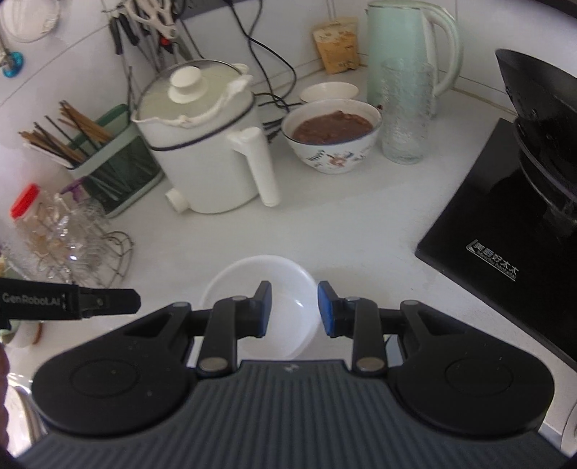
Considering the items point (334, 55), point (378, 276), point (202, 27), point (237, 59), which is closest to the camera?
point (378, 276)

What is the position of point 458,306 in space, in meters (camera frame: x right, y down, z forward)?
(0.177, 0.092, 0.234)

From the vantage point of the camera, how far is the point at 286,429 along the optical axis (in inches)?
1.43

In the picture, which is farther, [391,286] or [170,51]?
[170,51]

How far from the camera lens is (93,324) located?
0.977 ft

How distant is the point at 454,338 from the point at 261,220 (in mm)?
325

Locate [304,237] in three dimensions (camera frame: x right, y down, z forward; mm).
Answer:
(16, 21, 338)

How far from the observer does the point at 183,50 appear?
0.389m

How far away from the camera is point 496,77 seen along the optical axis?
0.434m

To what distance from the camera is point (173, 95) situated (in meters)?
0.305

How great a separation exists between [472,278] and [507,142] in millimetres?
338

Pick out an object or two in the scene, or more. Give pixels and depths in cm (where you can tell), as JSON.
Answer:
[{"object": "patterned bowl", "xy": [334, 139]}, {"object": "small white dish", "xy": [330, 92]}, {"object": "mint kettle", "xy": [408, 47], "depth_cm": 36.3}, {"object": "black stove", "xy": [505, 224], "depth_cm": 26.9}, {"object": "chopstick holder", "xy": [105, 162], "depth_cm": 39.7}, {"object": "white electric pot", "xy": [202, 144], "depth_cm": 30.0}]

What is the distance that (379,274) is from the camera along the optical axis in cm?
28.2

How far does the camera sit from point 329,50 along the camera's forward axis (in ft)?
2.189

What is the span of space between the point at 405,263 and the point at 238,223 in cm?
23.2

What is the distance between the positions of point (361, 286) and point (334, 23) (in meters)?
0.740

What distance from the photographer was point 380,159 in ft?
1.345

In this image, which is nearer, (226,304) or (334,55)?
(226,304)
